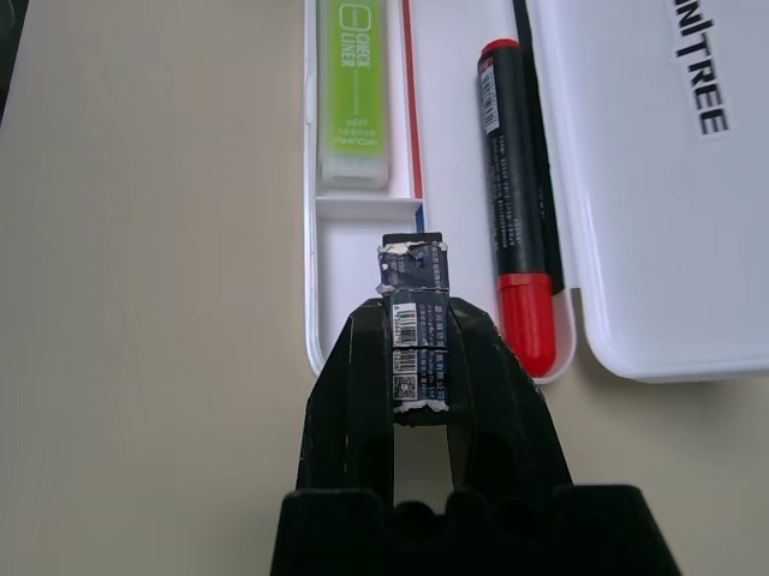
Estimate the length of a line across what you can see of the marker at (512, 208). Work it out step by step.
Actual size ≈ 1.5 cm
Edge pixels: (491, 210), (538, 206)
Apparent size = √((538 - 491)² + (210 - 206)²) = 47 px
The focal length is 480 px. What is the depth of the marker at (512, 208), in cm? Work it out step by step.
Depth = focal length · actual size / apparent size = 480 · 1.5 / 47 = 15.3 cm
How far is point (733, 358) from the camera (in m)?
0.119
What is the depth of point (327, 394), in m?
0.090
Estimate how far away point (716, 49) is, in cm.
13.5
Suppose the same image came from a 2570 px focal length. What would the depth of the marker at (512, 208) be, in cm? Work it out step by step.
Depth = focal length · actual size / apparent size = 2570 · 1.5 / 47 = 82.0 cm
